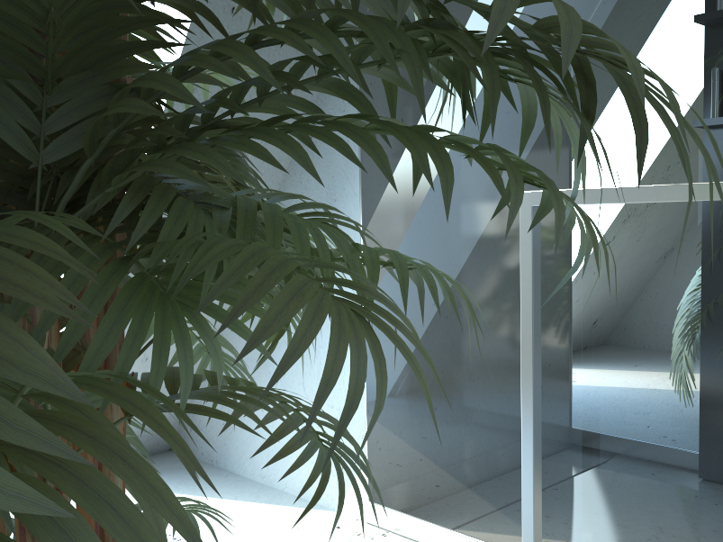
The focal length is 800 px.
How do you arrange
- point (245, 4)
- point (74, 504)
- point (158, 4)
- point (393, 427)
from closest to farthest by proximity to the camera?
point (245, 4) < point (158, 4) < point (393, 427) < point (74, 504)

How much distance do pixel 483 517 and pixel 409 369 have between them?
15.5 inches

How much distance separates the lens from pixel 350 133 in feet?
1.62

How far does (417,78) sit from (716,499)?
1269 millimetres

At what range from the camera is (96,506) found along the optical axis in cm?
29

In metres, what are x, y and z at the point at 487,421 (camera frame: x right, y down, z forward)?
(0.29, 0.34, 1.82)

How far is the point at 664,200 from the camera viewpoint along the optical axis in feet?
4.44

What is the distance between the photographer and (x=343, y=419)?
37 centimetres

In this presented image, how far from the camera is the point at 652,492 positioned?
1.54 m

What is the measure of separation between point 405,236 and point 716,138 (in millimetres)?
774

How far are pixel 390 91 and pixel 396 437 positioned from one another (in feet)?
5.06

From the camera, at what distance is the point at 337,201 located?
2141 millimetres

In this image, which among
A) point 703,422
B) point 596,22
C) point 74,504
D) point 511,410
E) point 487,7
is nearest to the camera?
point 487,7

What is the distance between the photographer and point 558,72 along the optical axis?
1.72 feet

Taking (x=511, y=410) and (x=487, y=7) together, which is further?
(x=511, y=410)

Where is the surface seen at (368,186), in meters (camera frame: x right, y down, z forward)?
(0.02, -0.22, 2.05)

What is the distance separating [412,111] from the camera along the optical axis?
193 cm

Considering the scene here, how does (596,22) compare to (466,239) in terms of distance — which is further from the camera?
(466,239)

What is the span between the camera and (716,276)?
142 centimetres

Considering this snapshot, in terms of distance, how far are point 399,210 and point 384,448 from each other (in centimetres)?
62

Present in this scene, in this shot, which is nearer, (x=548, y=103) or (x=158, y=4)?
(x=548, y=103)

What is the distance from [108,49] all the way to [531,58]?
29cm

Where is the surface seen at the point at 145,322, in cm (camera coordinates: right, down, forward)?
(-13, 3, 49)
